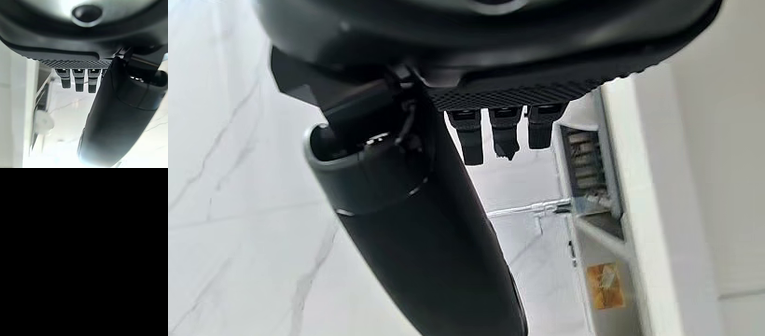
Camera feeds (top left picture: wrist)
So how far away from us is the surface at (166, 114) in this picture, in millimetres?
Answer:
I'd estimate 1004 millimetres.
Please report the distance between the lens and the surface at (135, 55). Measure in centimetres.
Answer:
Around 5.3 centimetres.
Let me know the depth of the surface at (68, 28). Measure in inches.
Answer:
I'd say 2.0 inches.
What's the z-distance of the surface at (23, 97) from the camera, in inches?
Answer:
I'd say 11.7 inches.
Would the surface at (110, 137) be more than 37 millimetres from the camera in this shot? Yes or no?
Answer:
yes
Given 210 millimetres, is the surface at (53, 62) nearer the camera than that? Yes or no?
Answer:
yes
